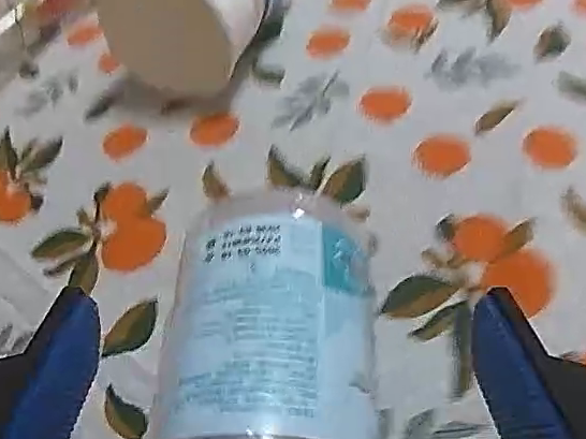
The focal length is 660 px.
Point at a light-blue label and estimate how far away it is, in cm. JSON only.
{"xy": [274, 351], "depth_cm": 13.6}
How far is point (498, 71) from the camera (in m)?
0.273
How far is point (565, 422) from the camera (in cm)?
7.8
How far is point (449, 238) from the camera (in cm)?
21.7
